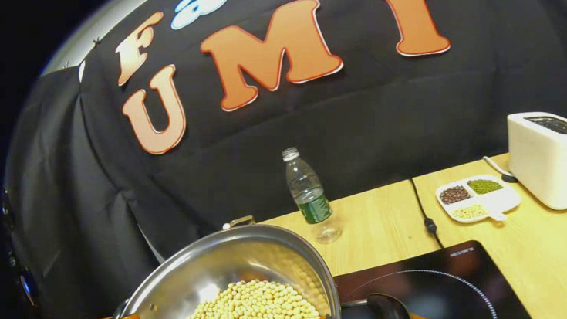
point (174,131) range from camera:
79 cm.
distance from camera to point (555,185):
23 cm.
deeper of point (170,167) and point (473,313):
Point (170,167).
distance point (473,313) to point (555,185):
30 cm.
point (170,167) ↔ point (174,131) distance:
15 cm.
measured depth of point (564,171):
21 cm.
